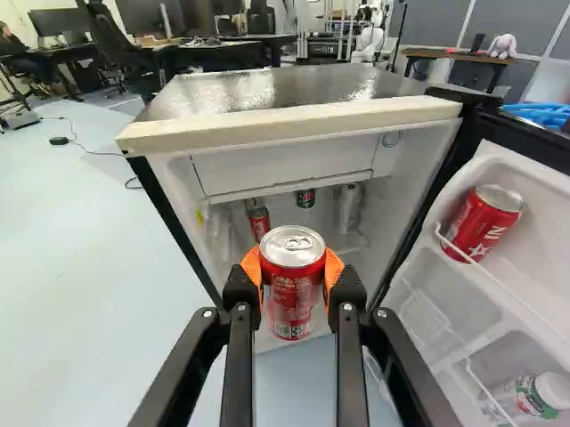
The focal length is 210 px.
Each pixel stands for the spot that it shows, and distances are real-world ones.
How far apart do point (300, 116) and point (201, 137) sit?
119 millimetres

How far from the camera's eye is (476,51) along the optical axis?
7.462ft

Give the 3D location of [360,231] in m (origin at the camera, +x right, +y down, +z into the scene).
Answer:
(0.206, 0.027, 0.650)

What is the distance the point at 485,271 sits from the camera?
0.876ft

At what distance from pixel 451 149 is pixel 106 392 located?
3.807ft

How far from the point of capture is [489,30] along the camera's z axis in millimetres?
2186

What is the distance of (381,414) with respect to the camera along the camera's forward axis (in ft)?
2.136

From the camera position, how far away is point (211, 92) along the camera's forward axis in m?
0.353

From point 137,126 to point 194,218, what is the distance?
14.2cm

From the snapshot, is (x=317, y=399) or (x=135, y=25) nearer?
(x=317, y=399)

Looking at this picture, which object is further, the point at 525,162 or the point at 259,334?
the point at 259,334

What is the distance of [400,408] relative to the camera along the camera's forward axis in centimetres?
9.5

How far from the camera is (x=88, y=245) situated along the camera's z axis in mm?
1157

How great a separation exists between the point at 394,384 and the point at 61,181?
97.93 inches

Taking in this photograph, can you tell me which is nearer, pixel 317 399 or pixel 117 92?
pixel 317 399

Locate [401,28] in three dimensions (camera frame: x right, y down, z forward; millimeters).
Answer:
(1286, -2320, 2454)

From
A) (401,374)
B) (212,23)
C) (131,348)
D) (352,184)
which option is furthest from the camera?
(212,23)

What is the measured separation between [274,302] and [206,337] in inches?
2.91

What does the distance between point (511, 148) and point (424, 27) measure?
336.8 centimetres

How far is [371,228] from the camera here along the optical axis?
578 mm

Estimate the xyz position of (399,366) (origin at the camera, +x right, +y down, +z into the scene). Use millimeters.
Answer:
(48, 65, 95)

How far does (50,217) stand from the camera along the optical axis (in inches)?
52.59

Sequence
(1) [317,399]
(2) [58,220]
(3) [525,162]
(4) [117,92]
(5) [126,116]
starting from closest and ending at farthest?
(3) [525,162]
(1) [317,399]
(2) [58,220]
(5) [126,116]
(4) [117,92]
